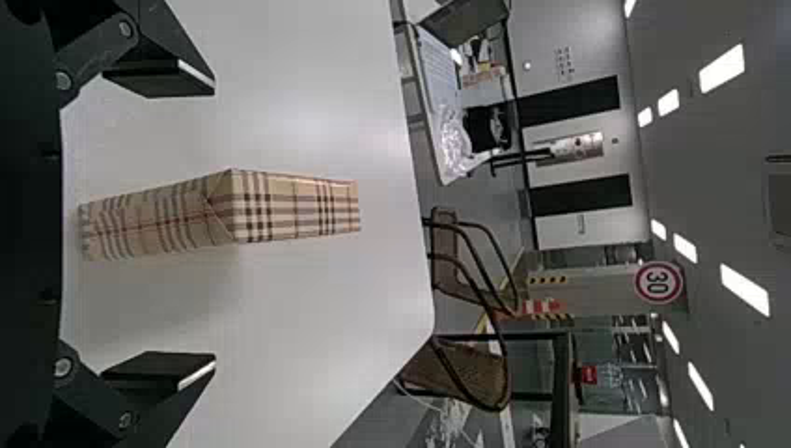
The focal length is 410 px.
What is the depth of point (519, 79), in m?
9.622
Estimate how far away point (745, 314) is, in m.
4.512
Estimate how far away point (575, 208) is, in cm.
951.2
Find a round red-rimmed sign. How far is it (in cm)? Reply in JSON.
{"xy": [659, 282], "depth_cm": 422.7}
